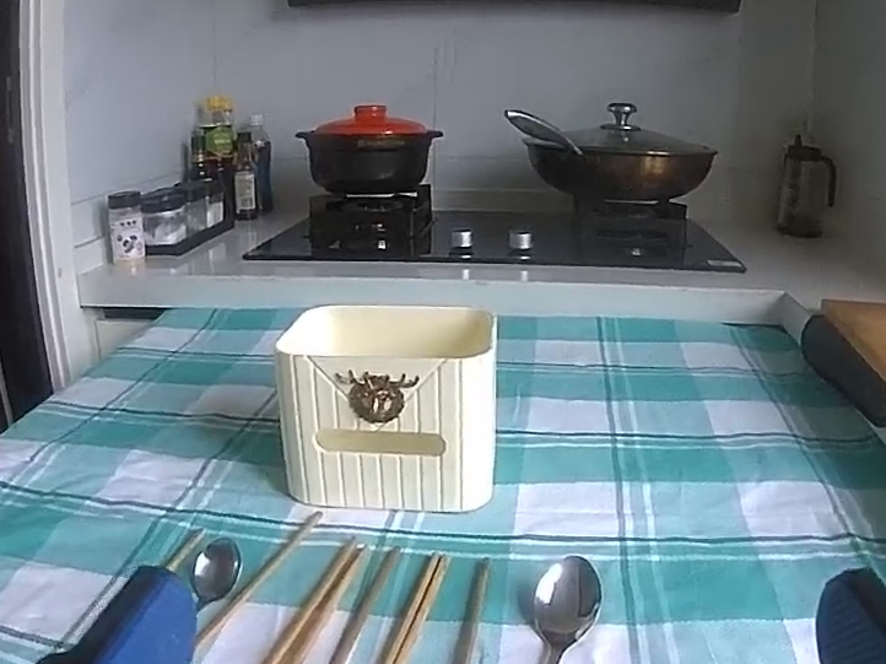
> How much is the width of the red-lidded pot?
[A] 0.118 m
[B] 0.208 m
B
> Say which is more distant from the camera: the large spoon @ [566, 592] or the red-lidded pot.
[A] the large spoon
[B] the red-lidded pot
B
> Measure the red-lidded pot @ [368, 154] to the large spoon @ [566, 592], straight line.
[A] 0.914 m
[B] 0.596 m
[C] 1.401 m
A
